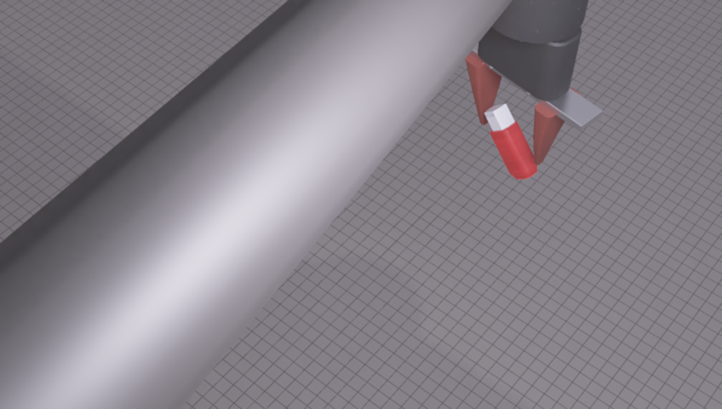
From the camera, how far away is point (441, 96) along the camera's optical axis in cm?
201.1

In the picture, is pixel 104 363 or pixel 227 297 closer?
pixel 104 363

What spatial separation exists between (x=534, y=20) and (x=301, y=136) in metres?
0.351

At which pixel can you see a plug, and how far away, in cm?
(511, 142), 74.7 cm

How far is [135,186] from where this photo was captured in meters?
0.275

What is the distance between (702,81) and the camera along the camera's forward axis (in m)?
2.040

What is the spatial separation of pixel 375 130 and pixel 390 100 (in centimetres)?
1.4

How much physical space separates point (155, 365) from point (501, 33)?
17.36 inches

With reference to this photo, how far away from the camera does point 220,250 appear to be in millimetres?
277

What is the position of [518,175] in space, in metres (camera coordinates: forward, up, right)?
(0.760, 0.021, 0.116)

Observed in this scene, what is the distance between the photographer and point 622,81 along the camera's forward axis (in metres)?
2.040

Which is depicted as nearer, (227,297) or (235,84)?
(227,297)

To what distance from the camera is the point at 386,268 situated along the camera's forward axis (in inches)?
68.77

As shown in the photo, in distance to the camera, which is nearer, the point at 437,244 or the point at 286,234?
the point at 286,234

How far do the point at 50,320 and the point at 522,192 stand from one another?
5.439ft

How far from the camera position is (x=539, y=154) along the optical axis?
72.9 cm

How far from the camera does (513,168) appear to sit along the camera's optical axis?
2.489ft

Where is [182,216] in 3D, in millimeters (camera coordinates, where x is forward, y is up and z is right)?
(273, -3, -47)
